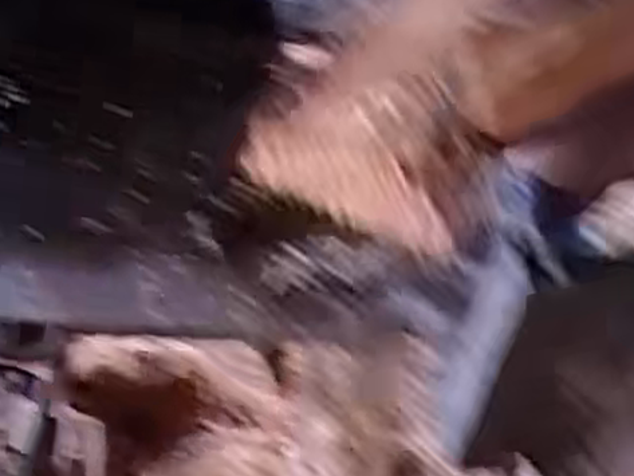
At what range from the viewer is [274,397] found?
151.7cm

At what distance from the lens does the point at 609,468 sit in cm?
66.8

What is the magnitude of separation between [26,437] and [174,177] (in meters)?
0.460

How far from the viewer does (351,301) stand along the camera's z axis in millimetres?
841

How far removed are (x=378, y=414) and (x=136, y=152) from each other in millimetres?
383

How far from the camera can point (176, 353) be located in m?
1.404

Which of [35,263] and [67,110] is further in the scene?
[67,110]

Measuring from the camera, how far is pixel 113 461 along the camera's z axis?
1300 mm

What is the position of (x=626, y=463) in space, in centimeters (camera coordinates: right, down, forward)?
(20.0, 14.6, 66.6)

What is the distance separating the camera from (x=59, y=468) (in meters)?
1.191

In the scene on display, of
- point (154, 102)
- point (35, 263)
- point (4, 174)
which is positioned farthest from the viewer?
point (154, 102)

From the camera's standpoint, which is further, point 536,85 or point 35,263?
point 536,85

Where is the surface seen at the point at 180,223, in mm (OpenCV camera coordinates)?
(-117, -12, 874)

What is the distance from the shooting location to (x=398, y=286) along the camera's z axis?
2.843ft

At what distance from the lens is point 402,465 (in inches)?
42.33

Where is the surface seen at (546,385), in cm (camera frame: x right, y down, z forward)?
(14.7, 9.5, 66.2)

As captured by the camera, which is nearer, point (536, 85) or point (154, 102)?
point (536, 85)

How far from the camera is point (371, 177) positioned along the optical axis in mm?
903

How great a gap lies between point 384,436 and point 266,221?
12.78 inches

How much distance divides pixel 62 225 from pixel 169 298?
11.5 cm

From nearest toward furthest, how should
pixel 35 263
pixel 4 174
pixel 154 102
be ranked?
pixel 35 263 → pixel 4 174 → pixel 154 102

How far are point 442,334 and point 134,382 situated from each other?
27.93 inches

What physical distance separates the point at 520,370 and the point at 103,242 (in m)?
0.369
